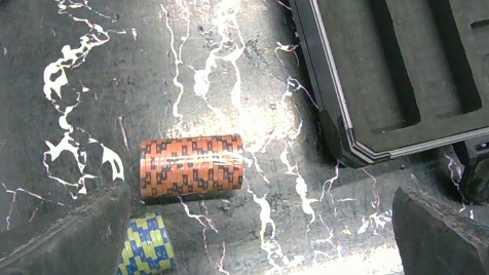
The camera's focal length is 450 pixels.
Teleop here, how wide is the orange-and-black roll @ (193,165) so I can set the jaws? 1.5 in.
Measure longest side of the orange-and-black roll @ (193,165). 2.6 in.
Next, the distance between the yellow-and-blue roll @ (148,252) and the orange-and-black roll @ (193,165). 2.4 in.
